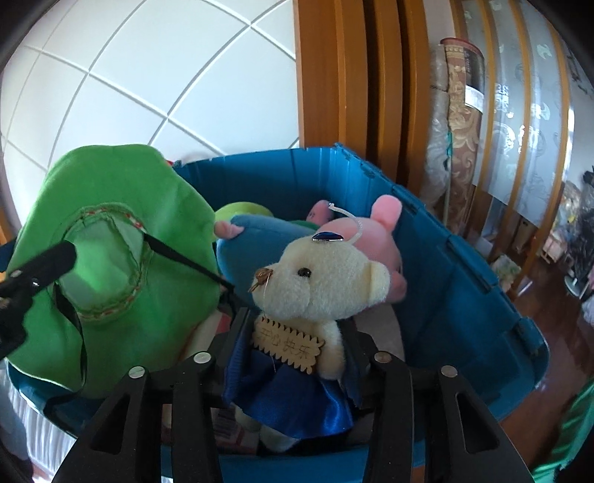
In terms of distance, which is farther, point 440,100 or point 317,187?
point 440,100

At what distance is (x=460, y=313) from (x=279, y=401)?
0.521 ft

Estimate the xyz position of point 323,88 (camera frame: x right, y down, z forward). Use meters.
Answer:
(0.093, -0.494, 0.555)

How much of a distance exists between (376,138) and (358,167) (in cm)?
43.2

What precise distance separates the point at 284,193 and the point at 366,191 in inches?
10.46

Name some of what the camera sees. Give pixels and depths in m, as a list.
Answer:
- cream teddy bear (323,282): 0.090 m

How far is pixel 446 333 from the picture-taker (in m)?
0.162

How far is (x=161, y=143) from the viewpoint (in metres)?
0.617

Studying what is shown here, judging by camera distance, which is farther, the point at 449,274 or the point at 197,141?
the point at 197,141

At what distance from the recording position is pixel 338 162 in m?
0.467

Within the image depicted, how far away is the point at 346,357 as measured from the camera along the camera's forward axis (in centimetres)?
8.3

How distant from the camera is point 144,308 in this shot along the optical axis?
0.143 meters

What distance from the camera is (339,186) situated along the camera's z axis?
0.476m

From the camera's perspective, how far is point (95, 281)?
0.113 m

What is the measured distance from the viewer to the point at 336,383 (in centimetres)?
8.2

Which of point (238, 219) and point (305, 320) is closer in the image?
point (305, 320)

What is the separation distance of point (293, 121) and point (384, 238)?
67.7 centimetres

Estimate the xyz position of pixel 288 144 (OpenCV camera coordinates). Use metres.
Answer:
(-0.014, -0.379, 0.742)
